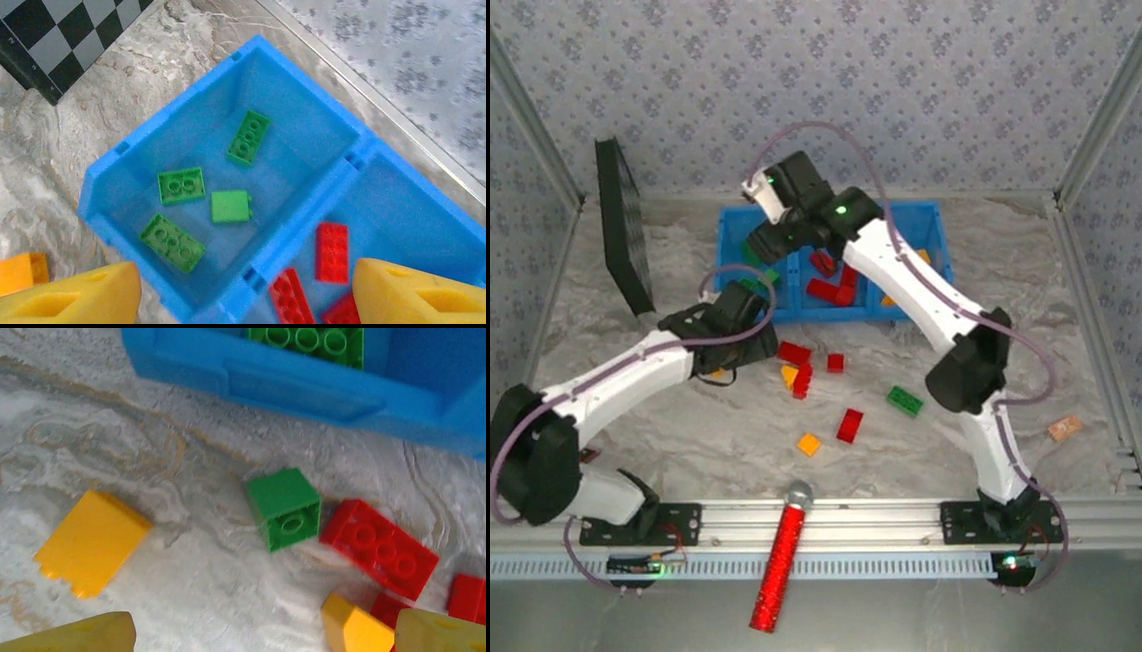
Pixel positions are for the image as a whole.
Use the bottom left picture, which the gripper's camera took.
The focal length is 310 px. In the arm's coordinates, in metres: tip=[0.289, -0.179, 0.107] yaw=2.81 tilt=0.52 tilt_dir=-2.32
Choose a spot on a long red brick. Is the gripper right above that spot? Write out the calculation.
Long red brick: at (379, 548)
Where the gripper would land: (226, 575)
Gap right in the picture ~ 0.086 m
Gap up in the picture ~ 0.016 m
Picture right, in the arm's axes = (cos(yaw), sin(yaw)) = (cos(2.81), sin(2.81)) = (-0.946, 0.326)
Picture up, in the arm's axes = (-sin(yaw), cos(yaw)) = (-0.326, -0.946)
Move = gap right * picture right + gap up * picture up = 0.086 * (-0.946, 0.326) + 0.016 * (-0.326, -0.946) = (-0.087, 0.013) m
Target = tip + move = (0.289, -0.179) + (-0.087, 0.013) = (0.202, -0.166) m
Length of the move = sqrt((-0.087)**2 + 0.013**2) = 0.088 m
Lined up (within 0.02 m)? 0.088 >= 0.02, so no
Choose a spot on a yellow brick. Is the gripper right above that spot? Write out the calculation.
Yellow brick: at (91, 542)
Where the gripper would land: (226, 575)
Gap right in the picture ~ -0.064 m
Gap up in the picture ~ 0.022 m
Picture right, in the arm's axes = (cos(yaw), sin(yaw)) = (cos(2.81), sin(2.81)) = (-0.946, 0.326)
Picture up, in the arm's axes = (-sin(yaw), cos(yaw)) = (-0.326, -0.946)
Move = gap right * picture right + gap up * picture up = -0.064 * (-0.946, 0.326) + 0.022 * (-0.326, -0.946) = (0.053, -0.042) m
Target = tip + move = (0.289, -0.179) + (0.053, -0.042) = (0.342, -0.221) m
Length of the move = sqrt(0.053**2 + (-0.042)**2) = 0.068 m
Lined up (within 0.02 m)? 0.068 >= 0.02, so no
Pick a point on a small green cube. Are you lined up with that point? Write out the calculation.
Small green cube: at (283, 508)
Where the gripper would land: (226, 575)
Gap right in the picture ~ 0.024 m
Gap up in the picture ~ 0.038 m
Picture right, in the arm's axes = (cos(yaw), sin(yaw)) = (cos(2.81), sin(2.81)) = (-0.946, 0.326)
Picture up, in the arm's axes = (-sin(yaw), cos(yaw)) = (-0.326, -0.946)
Move = gap right * picture right + gap up * picture up = 0.024 * (-0.946, 0.326) + 0.038 * (-0.326, -0.946) = (-0.035, -0.028) m
Target = tip + move = (0.289, -0.179) + (-0.035, -0.028) = (0.254, -0.207) m
Length of the move = sqrt((-0.035)**2 + (-0.028)**2) = 0.045 m
Lined up (within 0.02 m)? 0.045 >= 0.02, so no
